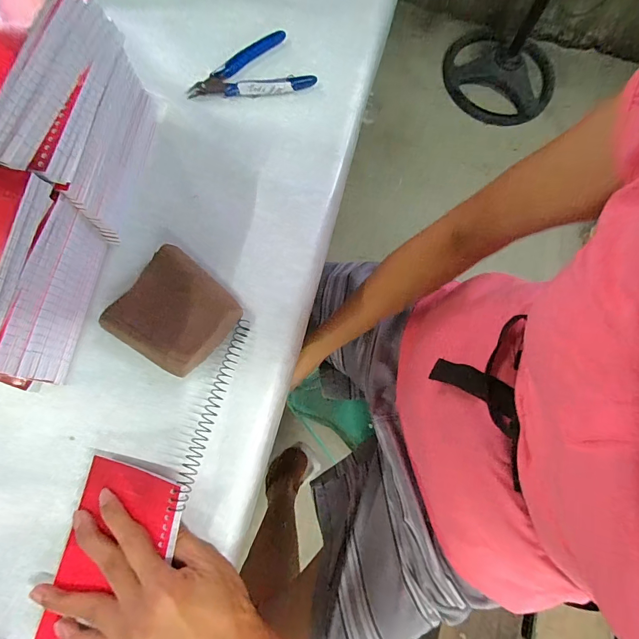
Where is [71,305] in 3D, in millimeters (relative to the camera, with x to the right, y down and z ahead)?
(-202, -12, 305)

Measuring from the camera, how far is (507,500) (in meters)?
0.314

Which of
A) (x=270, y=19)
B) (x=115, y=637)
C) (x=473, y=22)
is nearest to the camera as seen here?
(x=115, y=637)

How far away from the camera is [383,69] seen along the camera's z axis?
117.1 cm

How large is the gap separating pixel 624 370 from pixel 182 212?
1.154 feet

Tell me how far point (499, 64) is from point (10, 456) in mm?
1893

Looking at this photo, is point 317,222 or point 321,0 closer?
point 317,222

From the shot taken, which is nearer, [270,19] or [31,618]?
[31,618]

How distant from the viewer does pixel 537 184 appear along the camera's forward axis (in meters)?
0.297

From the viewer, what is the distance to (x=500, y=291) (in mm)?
398

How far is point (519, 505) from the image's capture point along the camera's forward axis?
30.8 centimetres

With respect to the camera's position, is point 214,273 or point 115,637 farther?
point 214,273

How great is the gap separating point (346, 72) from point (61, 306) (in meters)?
0.358

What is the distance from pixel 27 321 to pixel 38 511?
0.496 ft

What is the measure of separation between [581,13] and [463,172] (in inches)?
27.86

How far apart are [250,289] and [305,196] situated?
105 millimetres

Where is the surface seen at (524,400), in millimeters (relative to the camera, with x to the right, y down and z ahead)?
(158, 63, 288)

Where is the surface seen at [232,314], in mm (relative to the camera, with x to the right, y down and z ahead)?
(-73, -5, 315)

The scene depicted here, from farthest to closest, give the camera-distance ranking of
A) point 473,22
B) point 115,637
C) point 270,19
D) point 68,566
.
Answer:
1. point 473,22
2. point 270,19
3. point 68,566
4. point 115,637

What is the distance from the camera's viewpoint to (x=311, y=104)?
0.387 m

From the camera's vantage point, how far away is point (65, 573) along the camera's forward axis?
27.6 centimetres

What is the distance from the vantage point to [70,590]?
10.61 inches

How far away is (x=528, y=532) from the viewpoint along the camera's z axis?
308mm
